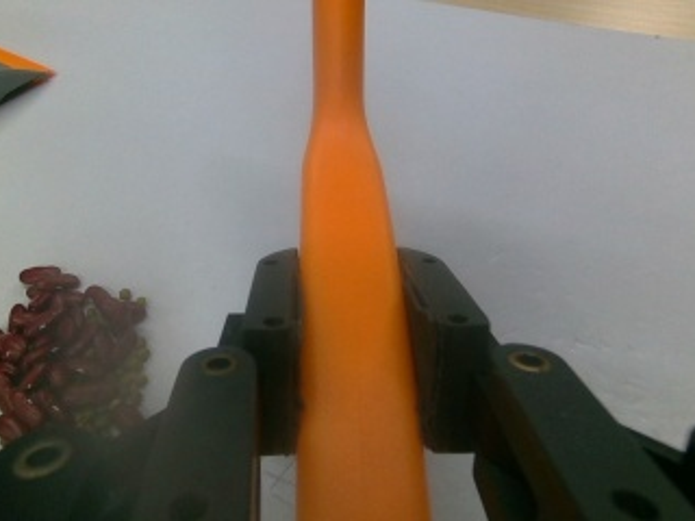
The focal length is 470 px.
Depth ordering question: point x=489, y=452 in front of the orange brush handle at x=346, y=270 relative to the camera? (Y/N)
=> Y
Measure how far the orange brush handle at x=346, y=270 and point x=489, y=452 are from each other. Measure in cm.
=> 4.0
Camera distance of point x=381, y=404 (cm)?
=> 7.9
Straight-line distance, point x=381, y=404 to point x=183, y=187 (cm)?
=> 17.3
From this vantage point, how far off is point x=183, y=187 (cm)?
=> 21.8
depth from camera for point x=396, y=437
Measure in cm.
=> 7.6
